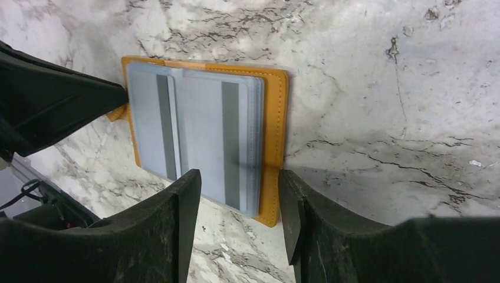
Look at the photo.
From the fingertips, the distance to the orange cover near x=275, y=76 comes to 0.059 m.
